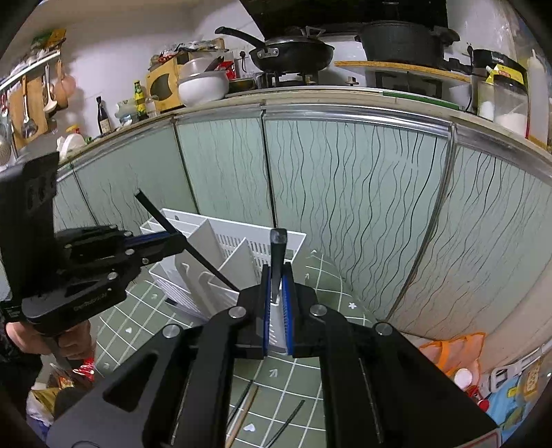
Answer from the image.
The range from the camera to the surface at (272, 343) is 259 mm.
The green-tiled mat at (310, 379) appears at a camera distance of 242 mm.
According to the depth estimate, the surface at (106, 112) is 809 mm from the camera.
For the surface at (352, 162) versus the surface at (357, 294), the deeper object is the surface at (357, 294).
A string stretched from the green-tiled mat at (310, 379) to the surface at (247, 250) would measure 213 mm.
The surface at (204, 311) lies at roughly 288 mm from the camera.
